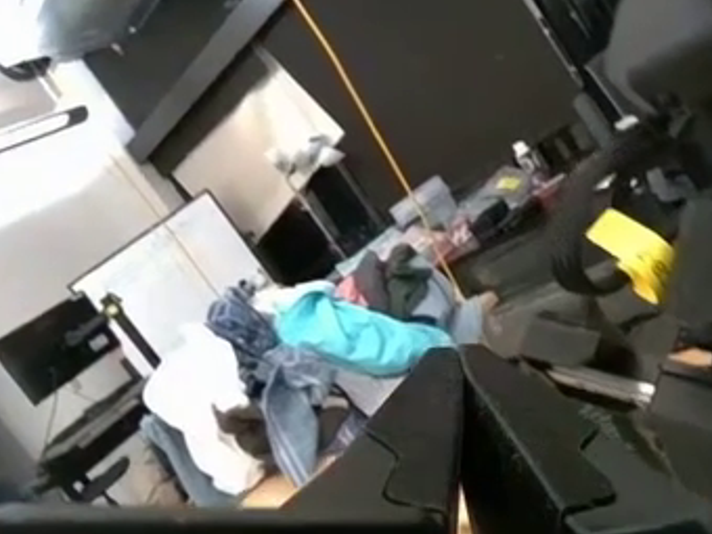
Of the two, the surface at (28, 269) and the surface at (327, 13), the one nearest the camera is the surface at (327, 13).
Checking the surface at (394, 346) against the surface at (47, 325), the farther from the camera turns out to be the surface at (47, 325).
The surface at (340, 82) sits three hundred eighty-one centimetres from the camera.
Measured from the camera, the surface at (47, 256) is four hundred fifty-five centimetres away.
